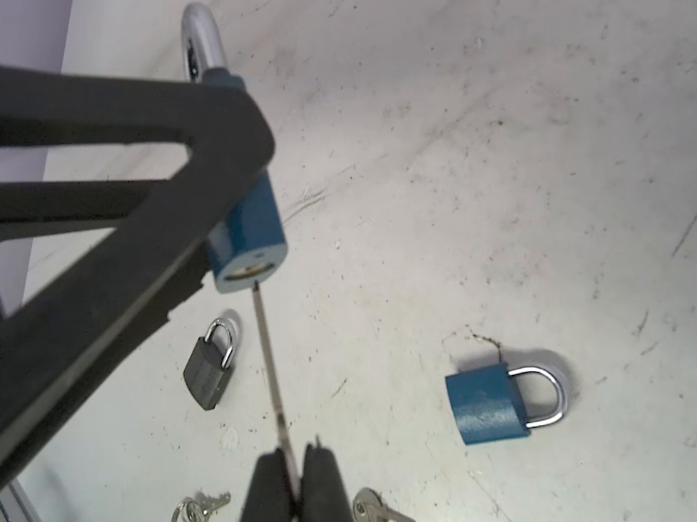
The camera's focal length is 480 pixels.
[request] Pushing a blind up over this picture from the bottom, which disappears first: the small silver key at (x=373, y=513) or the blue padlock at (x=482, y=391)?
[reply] the small silver key
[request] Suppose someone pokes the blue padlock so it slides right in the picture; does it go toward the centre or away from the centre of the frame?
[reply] away from the centre
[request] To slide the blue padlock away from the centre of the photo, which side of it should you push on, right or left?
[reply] left
